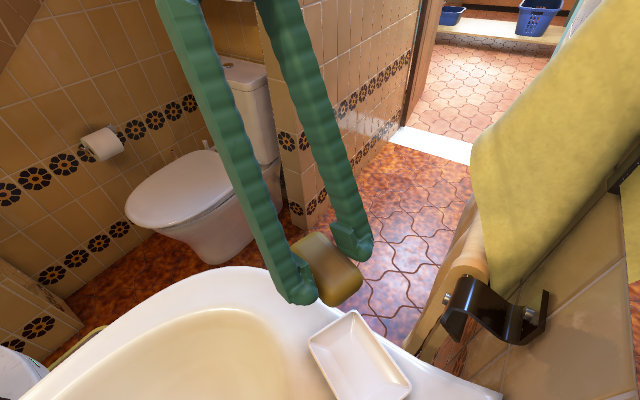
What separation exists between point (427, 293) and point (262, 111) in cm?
104.2

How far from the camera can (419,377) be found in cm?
34.0

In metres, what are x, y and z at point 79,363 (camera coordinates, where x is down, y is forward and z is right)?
(0.216, 0.372, -0.318)

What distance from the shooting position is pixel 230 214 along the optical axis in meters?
1.194

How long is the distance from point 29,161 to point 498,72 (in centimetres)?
366.9

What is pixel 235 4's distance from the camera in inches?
40.61

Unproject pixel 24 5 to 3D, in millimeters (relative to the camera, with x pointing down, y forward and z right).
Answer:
(-595, 859, -905)

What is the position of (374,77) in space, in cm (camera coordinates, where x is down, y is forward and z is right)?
(-64.8, 148.6, 28.8)

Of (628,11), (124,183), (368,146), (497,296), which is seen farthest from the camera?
(368,146)

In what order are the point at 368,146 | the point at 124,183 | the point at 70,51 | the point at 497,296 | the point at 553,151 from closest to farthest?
1. the point at 553,151
2. the point at 497,296
3. the point at 70,51
4. the point at 124,183
5. the point at 368,146

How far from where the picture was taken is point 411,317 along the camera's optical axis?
116.8cm

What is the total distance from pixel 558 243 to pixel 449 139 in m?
1.937

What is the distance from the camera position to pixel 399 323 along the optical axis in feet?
3.781

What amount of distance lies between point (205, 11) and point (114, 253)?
1209mm

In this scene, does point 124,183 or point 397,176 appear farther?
point 397,176

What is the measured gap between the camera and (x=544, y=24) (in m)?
2.987

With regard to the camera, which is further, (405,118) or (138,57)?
(405,118)

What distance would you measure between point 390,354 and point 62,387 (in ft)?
1.364

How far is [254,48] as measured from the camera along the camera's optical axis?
110.7 centimetres

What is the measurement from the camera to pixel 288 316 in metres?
0.405

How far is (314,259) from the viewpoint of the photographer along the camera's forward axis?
0.313m

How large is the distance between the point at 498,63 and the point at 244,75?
10.555ft
